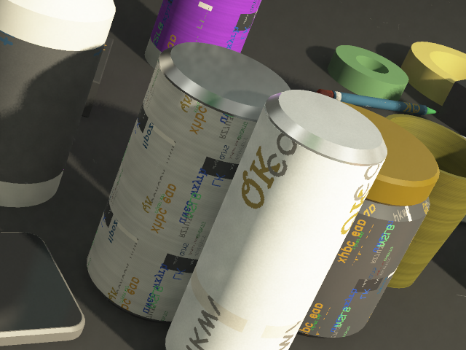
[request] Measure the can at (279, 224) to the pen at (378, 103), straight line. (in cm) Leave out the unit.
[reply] 44.9
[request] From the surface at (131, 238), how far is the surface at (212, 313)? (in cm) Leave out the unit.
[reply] 5.8
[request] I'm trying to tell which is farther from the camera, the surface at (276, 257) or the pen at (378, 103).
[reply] pen at (378, 103)
